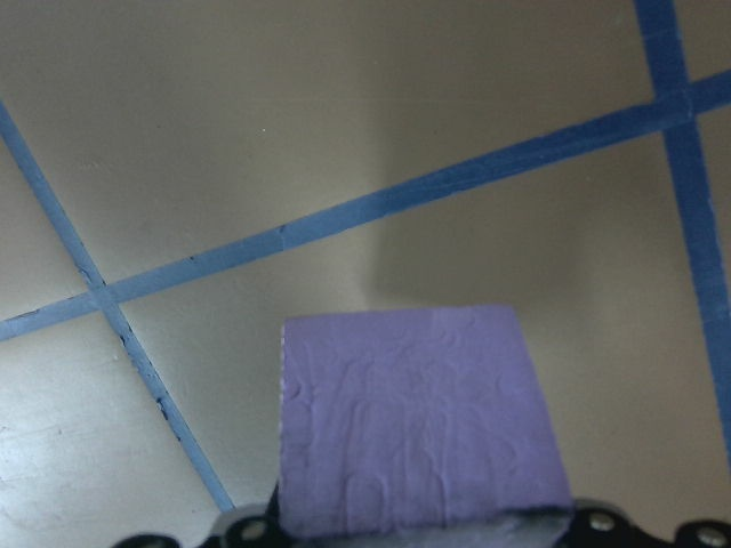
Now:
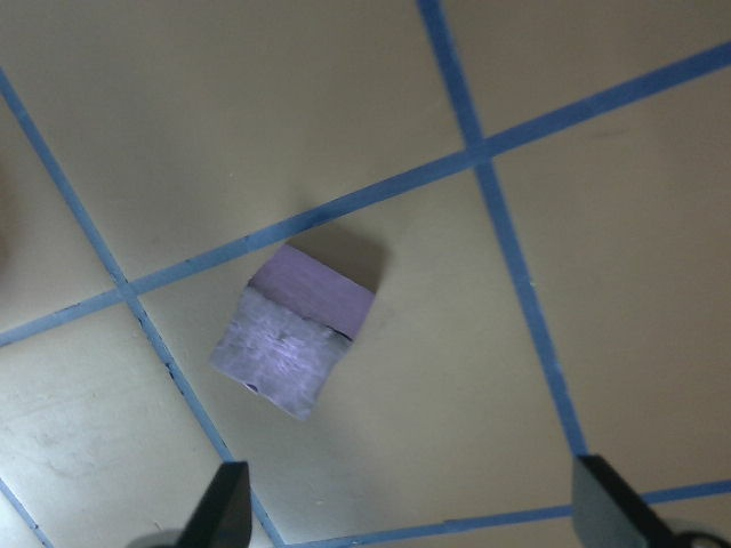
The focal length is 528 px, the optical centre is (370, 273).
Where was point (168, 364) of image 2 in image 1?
[160, 400]
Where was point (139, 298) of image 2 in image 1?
[122, 307]
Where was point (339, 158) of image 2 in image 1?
[441, 107]
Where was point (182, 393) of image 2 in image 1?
[178, 438]
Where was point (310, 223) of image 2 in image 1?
[382, 210]
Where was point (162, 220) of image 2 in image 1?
[158, 198]
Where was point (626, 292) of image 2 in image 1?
out of view
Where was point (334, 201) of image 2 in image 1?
[424, 177]
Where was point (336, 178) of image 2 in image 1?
[431, 141]
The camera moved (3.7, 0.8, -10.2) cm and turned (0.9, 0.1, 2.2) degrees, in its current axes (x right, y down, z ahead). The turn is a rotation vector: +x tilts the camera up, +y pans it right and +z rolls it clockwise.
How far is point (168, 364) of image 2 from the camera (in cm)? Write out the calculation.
In image 1: (160, 400)
Lens distortion: small
Corrected for the turn = (160, 400) rotated by (-0.9, -0.1, -2.2) degrees = (163, 417)
Shift in y = 417 - 364 = 53 px
Pixels from centre = 417 - 273 = 144 px
Depth = (focal length * move down - pixels from centre * move ahead) / shift = (528 * 0.8 - 144 * (-10.2)) / 53 = (422.4 - (-1468.8)) / 53 = 1891.2 / 53 = 35.7 cm
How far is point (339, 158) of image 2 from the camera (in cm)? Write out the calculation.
In image 1: (441, 107)
Lens distortion: small
Corrected for the turn = (441, 107) rotated by (-0.9, -0.1, -2.2) degrees = (433, 114)
Shift in x = 433 - 339 = 94 px
Pixels from centre = 433 - 370 = 63 px
Depth = (focal length * move right - pixels from centre * move ahead) / shift = (528 * 3.7 - 63 * (-10.2)) / 94 = (1953.6 - (-642.6)) / 94 = 2596.2 / 94 = 27.6 cm
